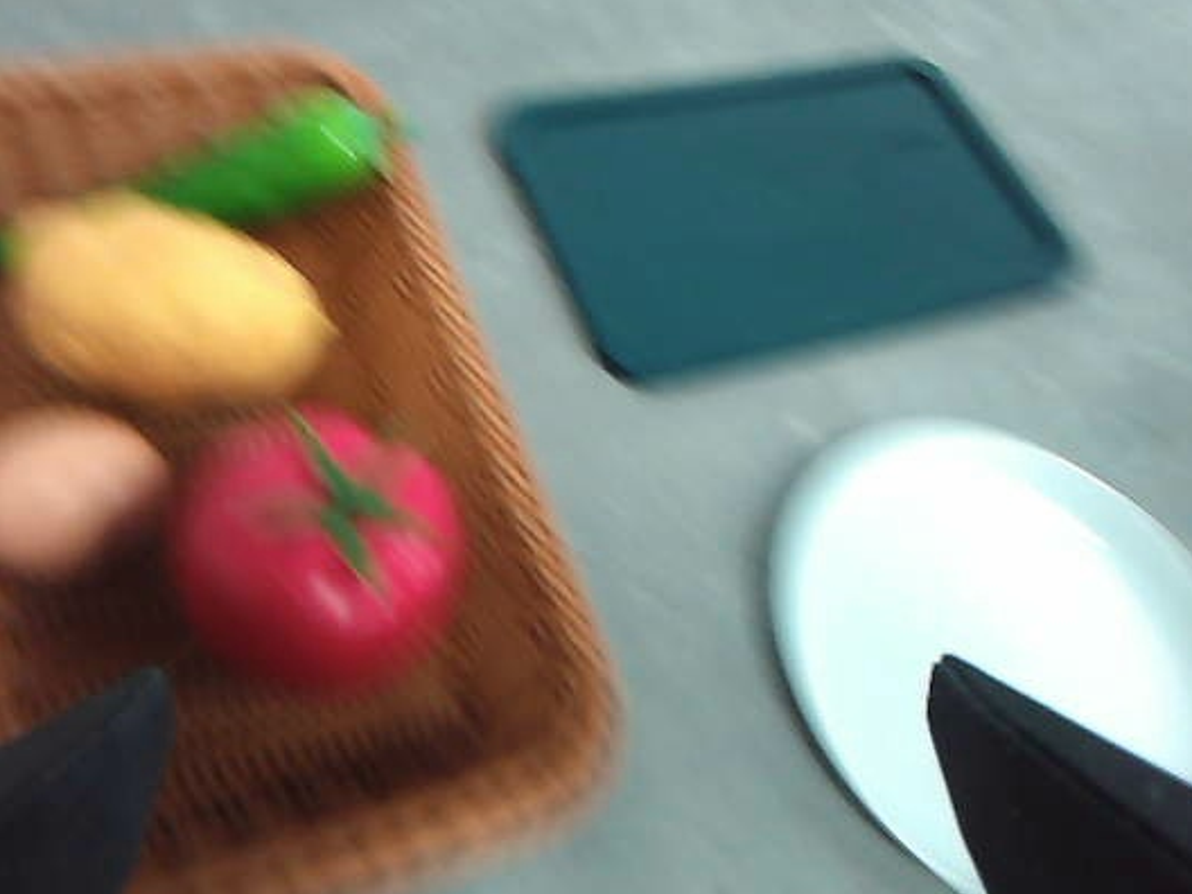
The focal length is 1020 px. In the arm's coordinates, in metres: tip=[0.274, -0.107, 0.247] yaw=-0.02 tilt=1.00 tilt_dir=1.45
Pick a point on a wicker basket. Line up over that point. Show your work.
Wicker basket: at (495, 581)
Where the gripper would land: below the image
Gap right in the image ≈ 0.008 m
Gap up in the image ≈ 0.106 m
Image right, in the arm's axes = (cos(yaw), sin(yaw)) = (cos(-0.02), sin(-0.02)) = (1.000, -0.020)
Image up, in the arm's axes = (-sin(yaw), cos(yaw)) = (0.020, 1.000)
Move = gap right × image right + gap up × image up = 0.008 × (1.000, -0.020) + 0.106 × (0.020, 1.000) = (0.010, 0.106) m
Goal = tip + move = (0.274, -0.107) + (0.010, 0.106) = (0.284, -0.001) m
Length of the move = √(0.010² + 0.106²) = 0.106 m
Already lined up (within 0.02 m)? 0.106 ≥ 0.02, so no
